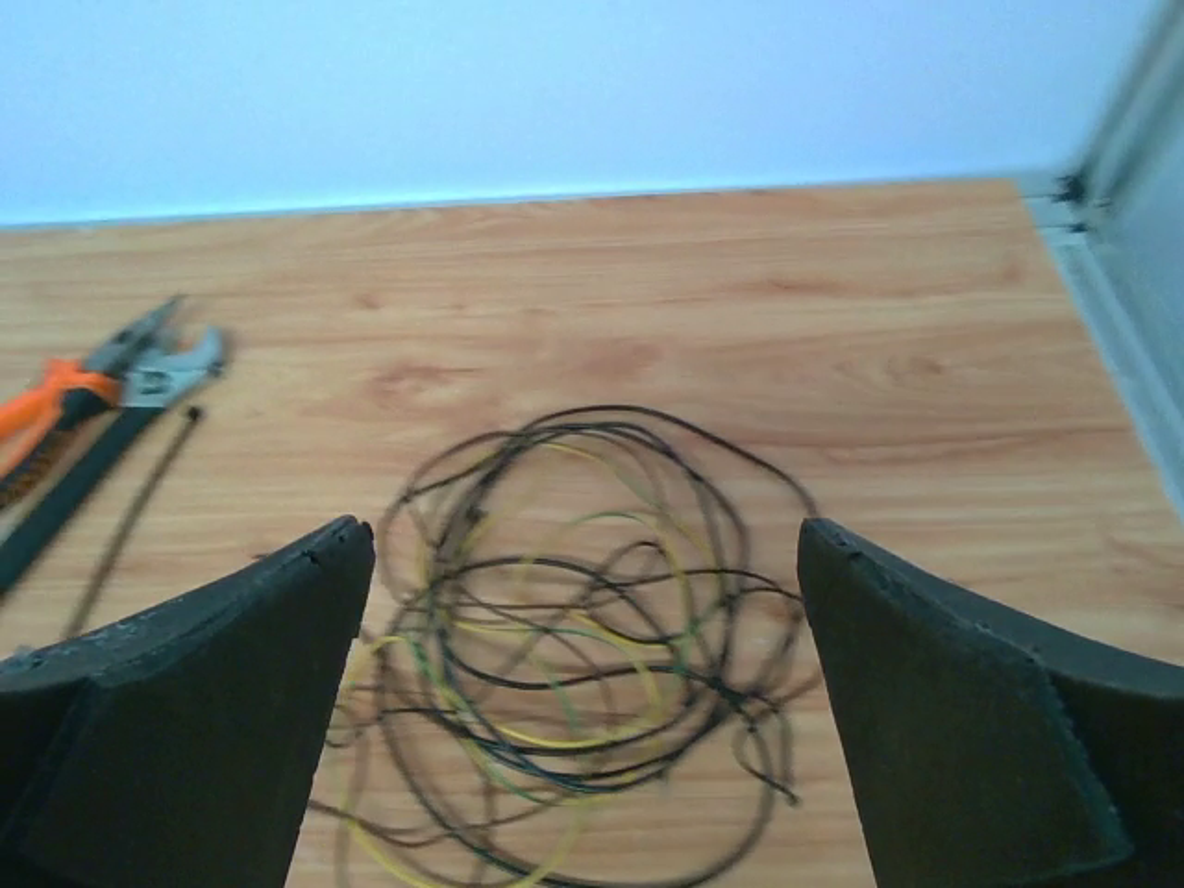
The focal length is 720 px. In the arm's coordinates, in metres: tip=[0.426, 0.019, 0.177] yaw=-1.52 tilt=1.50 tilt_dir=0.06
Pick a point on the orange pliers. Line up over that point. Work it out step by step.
Orange pliers: pixel (76, 393)
Where the gripper would land: (606, 735)
Error right in the picture: about -0.281 m
Error up in the picture: about 0.171 m
Picture right, in the arm's axes = (cos(yaw), sin(yaw)) = (cos(-1.52), sin(-1.52)) = (0.051, -0.999)
Picture up, in the arm's axes = (-sin(yaw), cos(yaw)) = (0.999, 0.051)
Move = error right * picture right + error up * picture up = -0.281 * (0.051, -0.999) + 0.171 * (0.999, 0.051) = (0.156, 0.289) m
New position = tip + move = (0.426, 0.019) + (0.156, 0.289) = (0.582, 0.308) m
Distance to move = sqrt(0.156^2 + 0.289^2) = 0.328 m
Lined up already (within 0.02 m)? 0.328 >= 0.02, so no
